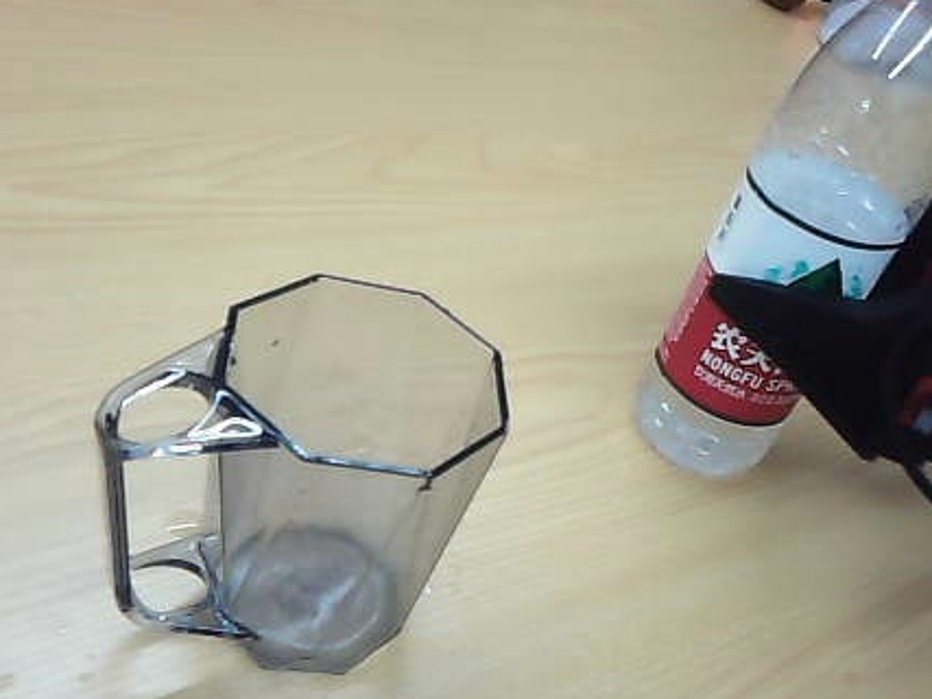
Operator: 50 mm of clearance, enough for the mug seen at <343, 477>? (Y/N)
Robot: N
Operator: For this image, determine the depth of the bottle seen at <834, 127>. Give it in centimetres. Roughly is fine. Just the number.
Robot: 35
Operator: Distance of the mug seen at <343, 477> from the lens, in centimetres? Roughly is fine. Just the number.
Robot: 25
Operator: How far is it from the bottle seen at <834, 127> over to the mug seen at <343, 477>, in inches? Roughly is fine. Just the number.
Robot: 9
